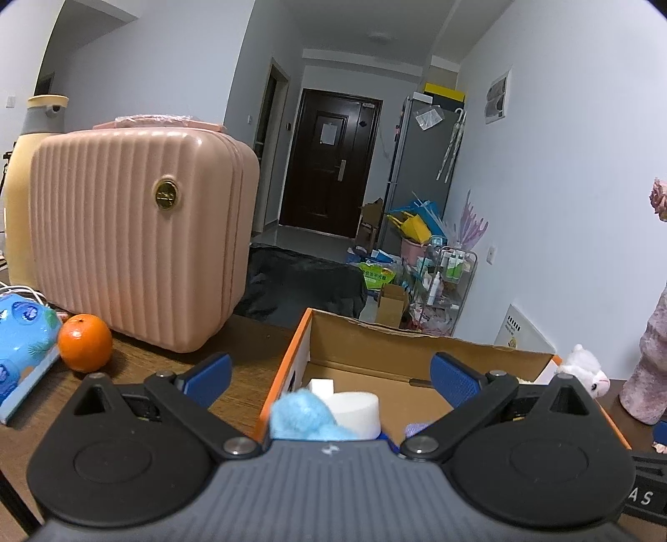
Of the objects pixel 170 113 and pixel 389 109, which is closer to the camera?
pixel 170 113

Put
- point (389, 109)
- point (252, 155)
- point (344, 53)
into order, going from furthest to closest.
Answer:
point (389, 109) > point (344, 53) > point (252, 155)

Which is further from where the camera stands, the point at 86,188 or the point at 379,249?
the point at 379,249

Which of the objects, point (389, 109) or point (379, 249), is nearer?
point (379, 249)

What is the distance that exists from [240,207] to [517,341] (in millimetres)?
1220

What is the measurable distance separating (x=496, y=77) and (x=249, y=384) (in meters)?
2.402

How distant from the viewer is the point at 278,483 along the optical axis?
4.8cm

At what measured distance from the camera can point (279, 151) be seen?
3916 mm

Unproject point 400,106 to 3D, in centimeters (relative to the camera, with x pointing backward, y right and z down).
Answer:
(-391.1, 97.8, -245.3)

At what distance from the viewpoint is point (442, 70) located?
2758 millimetres

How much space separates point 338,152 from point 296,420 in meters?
4.526

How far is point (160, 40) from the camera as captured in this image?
74.59 inches

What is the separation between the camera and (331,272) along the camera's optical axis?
1.076m

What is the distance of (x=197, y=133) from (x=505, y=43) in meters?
2.365

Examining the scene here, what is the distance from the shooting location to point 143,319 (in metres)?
0.281

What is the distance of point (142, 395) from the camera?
0.081m

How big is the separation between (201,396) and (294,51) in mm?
4319

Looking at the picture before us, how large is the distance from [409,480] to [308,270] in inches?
41.46

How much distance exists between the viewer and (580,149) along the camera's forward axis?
816mm

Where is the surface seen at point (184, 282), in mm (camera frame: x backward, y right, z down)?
(-263, -134, 3)

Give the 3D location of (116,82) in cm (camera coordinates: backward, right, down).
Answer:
(-202.2, -209.7, -190.0)

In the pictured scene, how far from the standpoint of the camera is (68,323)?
225 mm

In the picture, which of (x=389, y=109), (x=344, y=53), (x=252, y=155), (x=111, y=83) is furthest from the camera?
(x=389, y=109)
